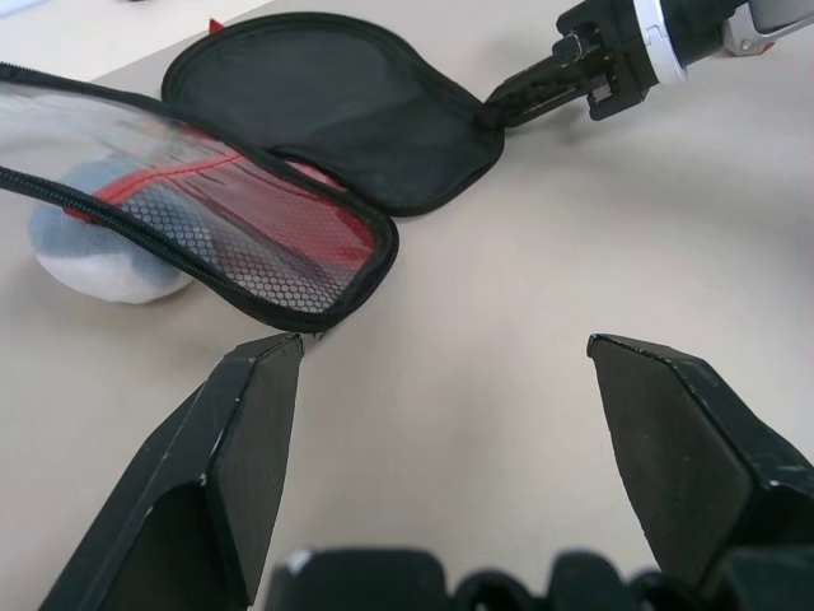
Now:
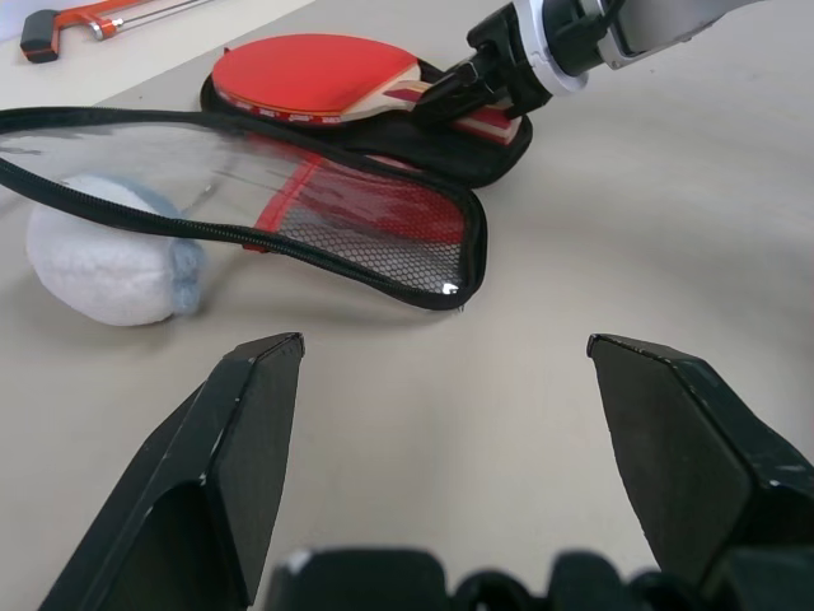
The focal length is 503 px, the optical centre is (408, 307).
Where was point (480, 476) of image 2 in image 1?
[439, 529]
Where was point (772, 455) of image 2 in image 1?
on the gripper
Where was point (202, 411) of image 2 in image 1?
on the gripper
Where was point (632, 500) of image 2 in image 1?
on the gripper
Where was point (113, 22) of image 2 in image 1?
out of view
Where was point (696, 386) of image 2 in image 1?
on the gripper
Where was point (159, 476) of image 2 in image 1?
on the gripper
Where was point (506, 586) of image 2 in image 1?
on the gripper
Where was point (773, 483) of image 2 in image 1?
on the gripper
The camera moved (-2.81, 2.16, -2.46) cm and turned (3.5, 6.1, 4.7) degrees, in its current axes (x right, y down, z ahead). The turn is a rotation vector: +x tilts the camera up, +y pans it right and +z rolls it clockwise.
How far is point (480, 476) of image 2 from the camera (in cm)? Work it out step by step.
Match in image 1: (439, 529)
Lens distortion: small
With the camera's turn undone = (439, 529) rotated by (-3.5, -6.1, -4.7) degrees = (405, 565)
Disparity in y = 565 - 476 = 89 px
Pixels from centre = 565 - 307 = 258 px
Depth = (focal length × move down - pixels from centre × move ahead) / disparity = (503 × 2.16 - 258 × (-2.46)) / 89 = (1086.48 - (-634.68)) / 89 = 1721.16 / 89 = 19.3 cm
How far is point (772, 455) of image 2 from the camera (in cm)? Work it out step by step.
Match in image 1: it moves with the camera, so can't triangulate
Depth by eye ≈ 6.0 cm
